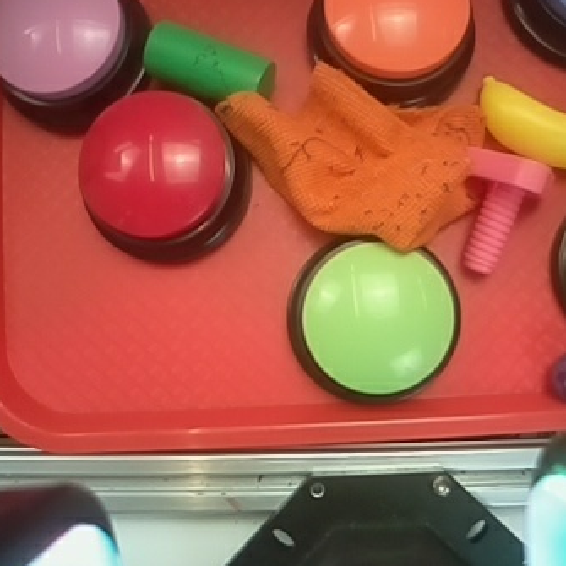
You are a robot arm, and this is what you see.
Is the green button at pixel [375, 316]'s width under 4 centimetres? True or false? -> False.
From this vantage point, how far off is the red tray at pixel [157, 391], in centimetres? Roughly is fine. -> 28 centimetres.
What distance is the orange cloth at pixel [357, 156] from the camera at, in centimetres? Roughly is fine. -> 27 centimetres.
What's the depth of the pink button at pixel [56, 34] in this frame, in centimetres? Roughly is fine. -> 25 centimetres.
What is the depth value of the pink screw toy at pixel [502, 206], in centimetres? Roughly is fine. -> 26 centimetres.
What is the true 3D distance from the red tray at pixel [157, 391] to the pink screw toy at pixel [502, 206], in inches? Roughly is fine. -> 8 inches.
